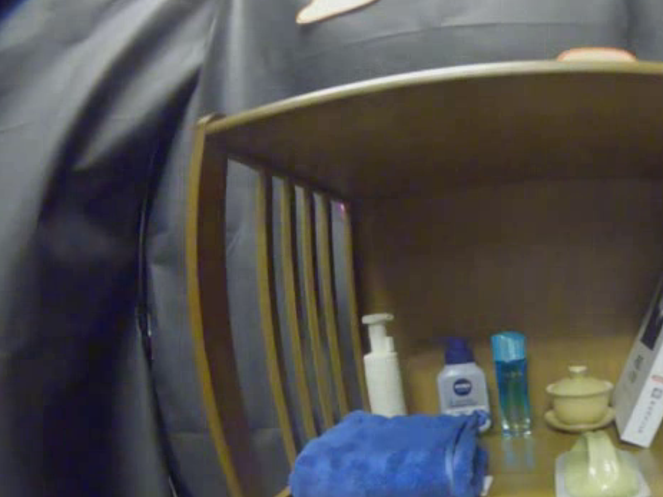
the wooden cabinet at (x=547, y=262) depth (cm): 58
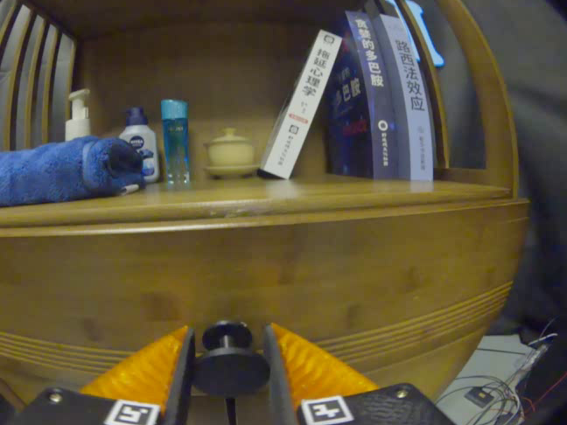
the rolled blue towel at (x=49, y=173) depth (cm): 17
